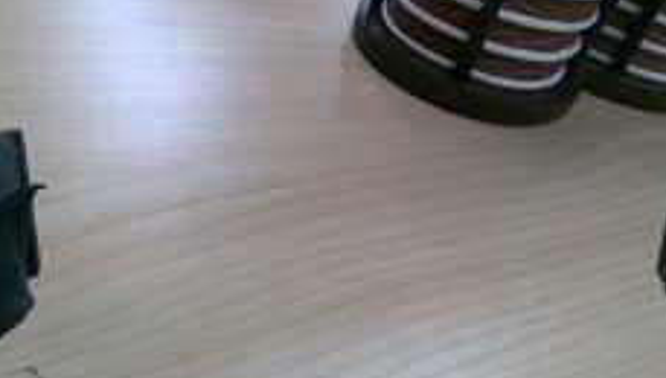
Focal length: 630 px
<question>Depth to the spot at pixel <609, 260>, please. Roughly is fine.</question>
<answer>217 millimeters</answer>
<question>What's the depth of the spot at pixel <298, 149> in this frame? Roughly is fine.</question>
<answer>214 millimeters</answer>
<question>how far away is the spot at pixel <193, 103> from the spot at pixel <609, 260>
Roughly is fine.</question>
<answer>149 millimeters</answer>
